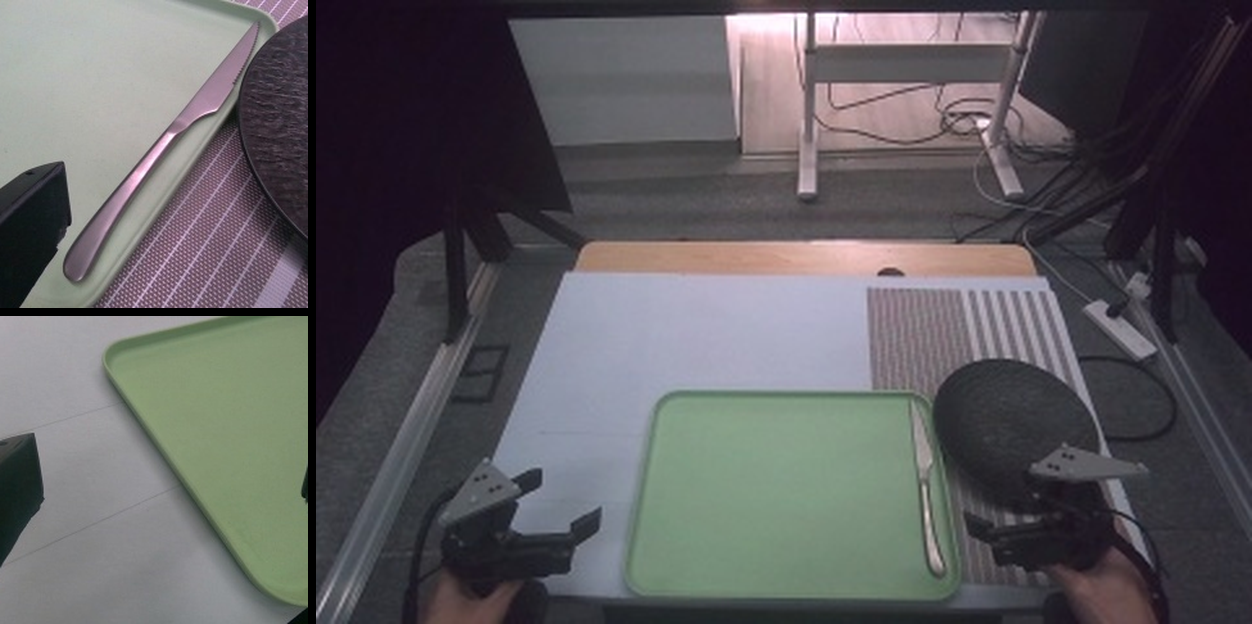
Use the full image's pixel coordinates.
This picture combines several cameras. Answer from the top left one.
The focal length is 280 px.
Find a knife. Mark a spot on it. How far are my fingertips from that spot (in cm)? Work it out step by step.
Where the fingertips would meet: pixel (202, 169), depth ≈ 11.2 cm
Knife: pixel (166, 140), depth ≈ 19.2 cm
Forward = object depth - fingertip depth = 19.2 - 11.2 = 8.0 cm
Right of the fingertips ≈ -1.9 cm
Down from the fingertips ≈ -1.6 cm
Distance = √(forward² + right² + down²) = √(8.0² + (-1.9)² + (-1.6)²) = 8.4 cm
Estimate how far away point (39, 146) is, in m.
0.21
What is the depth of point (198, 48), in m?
0.24
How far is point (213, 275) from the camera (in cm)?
15.2
